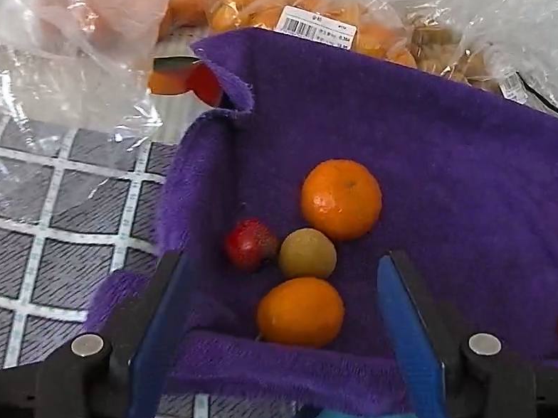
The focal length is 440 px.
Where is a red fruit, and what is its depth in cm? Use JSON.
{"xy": [250, 243], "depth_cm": 18.7}
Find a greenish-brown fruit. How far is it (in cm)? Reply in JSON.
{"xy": [307, 254], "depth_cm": 18.8}
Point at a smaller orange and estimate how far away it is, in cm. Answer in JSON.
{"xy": [299, 311], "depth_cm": 16.1}
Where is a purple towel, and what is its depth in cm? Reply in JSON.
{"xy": [435, 139], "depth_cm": 29.5}
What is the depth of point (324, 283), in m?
0.17
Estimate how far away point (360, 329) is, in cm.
18.8
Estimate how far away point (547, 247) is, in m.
0.25
